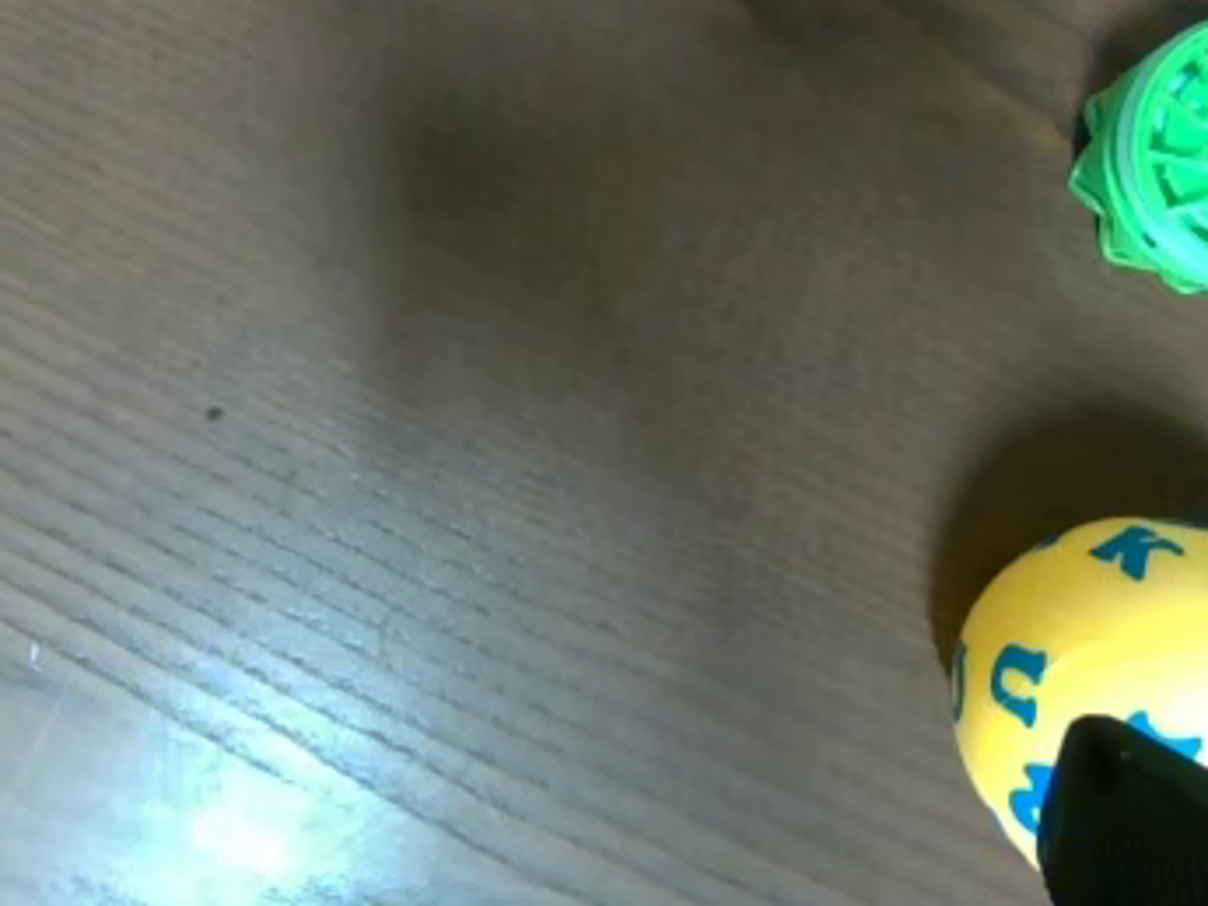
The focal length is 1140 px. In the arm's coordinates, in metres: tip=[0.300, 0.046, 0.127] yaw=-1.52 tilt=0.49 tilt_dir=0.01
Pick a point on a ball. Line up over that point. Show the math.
Ball: at (1143, 624)
Spot straight below the gripper: (466, 567)
Offset right in the image ≈ 0.107 m
Offset up in the image ≈ -0.001 m
Image right, in the arm's axes = (cos(yaw), sin(yaw)) = (cos(-1.52), sin(-1.52)) = (0.051, -0.999)
Image up, in the arm's axes = (-sin(yaw), cos(yaw)) = (0.999, 0.051)
Move = offset right * image right + offset up * image up = 0.107 * (0.051, -0.999) + (-0.001) * (0.999, 0.051) = (0.004, -0.107) m
New position = tip + move = (0.300, 0.046) + (0.004, -0.107) = (0.304, -0.061) m
Length of the move = sqrt(0.004^2 + (-0.107)^2) = 0.107 m
Lined up before moving (within 0.02 m)? 0.107 >= 0.02, so no
